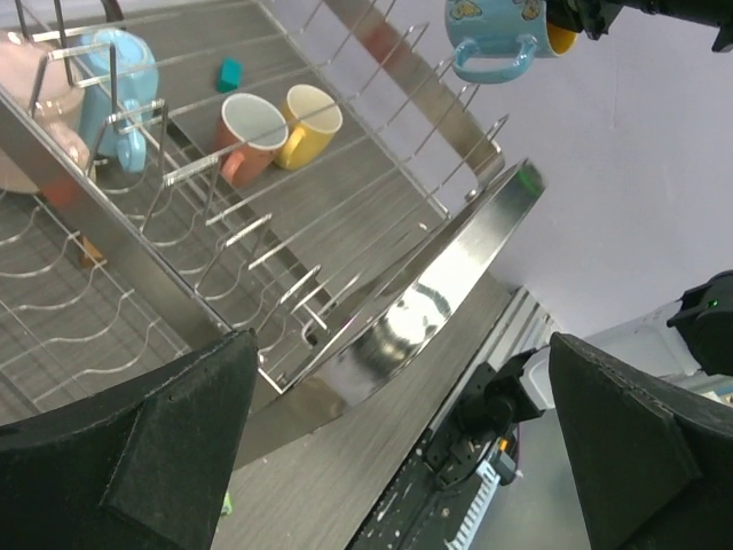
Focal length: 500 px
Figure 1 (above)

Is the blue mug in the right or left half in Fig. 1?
right
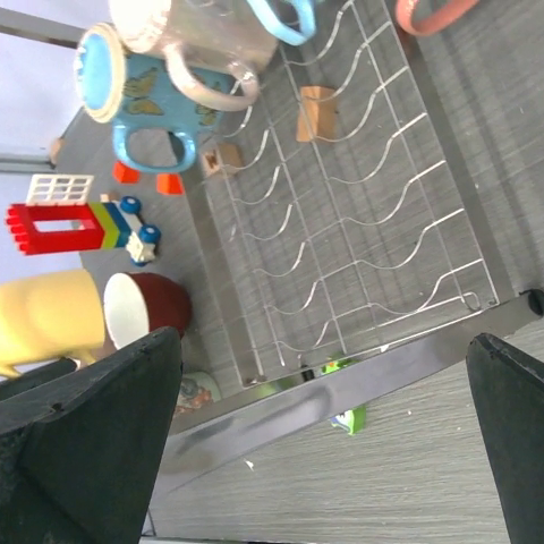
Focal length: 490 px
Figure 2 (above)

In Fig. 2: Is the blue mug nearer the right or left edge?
left
